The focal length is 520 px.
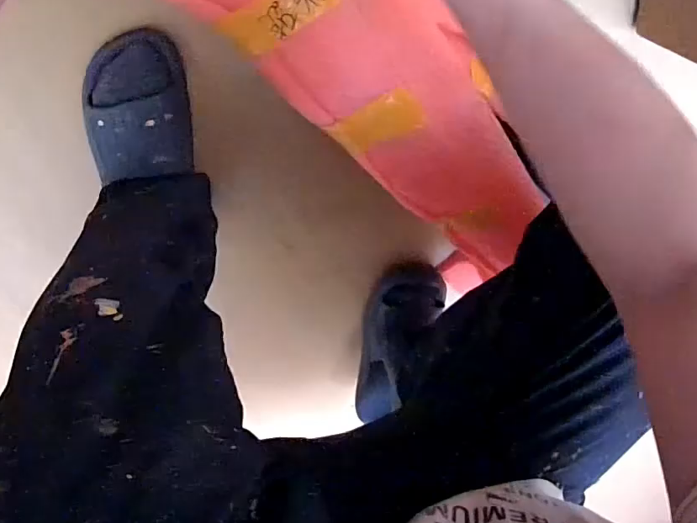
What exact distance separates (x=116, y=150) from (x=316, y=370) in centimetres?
46.2

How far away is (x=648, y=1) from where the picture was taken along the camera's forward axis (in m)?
0.476

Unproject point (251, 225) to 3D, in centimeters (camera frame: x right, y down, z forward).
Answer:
(-11.7, -4.3, 62.3)

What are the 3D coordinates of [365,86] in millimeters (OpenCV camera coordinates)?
(15, -143, 409)

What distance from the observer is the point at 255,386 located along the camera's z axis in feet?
2.489

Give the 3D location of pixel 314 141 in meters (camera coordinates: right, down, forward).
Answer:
(-0.039, -0.140, 0.598)

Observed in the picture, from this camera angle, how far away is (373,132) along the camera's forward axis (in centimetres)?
44.2

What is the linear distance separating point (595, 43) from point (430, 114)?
215mm

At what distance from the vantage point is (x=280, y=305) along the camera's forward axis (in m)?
0.701

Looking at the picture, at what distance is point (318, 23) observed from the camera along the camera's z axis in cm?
36.8

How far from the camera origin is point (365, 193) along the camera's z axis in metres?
0.652

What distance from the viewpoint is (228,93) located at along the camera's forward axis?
1.748 feet

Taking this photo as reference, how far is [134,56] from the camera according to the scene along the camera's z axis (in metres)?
0.420

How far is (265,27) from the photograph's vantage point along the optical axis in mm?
364
